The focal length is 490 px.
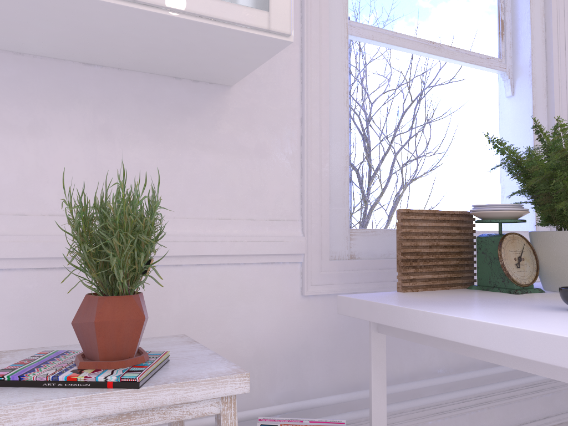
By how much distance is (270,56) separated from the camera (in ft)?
4.12

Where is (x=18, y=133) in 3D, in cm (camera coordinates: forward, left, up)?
(123, 66, 20)

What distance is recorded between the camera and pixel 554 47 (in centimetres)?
228

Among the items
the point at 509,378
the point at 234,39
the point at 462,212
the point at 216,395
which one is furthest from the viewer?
the point at 509,378

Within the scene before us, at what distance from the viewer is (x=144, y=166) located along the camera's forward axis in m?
1.37

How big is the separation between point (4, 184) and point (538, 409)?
7.09 feet

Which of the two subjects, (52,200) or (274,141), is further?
(274,141)

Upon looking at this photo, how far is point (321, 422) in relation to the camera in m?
1.22

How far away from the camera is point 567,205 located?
4.19 ft

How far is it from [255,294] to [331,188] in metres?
0.46

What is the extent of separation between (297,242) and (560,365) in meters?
0.89

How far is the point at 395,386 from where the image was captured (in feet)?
5.48

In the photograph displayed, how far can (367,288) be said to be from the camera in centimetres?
169

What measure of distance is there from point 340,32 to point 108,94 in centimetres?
86

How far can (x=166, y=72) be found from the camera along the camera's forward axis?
54.3 inches

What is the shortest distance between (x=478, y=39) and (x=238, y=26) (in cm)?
157

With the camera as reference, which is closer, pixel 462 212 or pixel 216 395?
pixel 216 395

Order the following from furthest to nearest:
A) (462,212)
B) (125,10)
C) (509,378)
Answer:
(509,378) → (462,212) → (125,10)

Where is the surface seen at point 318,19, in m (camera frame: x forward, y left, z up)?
(1.66, -0.12, 0.65)

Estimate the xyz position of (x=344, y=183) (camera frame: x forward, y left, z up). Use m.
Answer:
(1.73, -0.21, 0.10)

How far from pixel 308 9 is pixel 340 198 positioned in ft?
2.12

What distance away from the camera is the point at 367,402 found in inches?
66.5

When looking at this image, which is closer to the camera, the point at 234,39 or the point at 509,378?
the point at 234,39
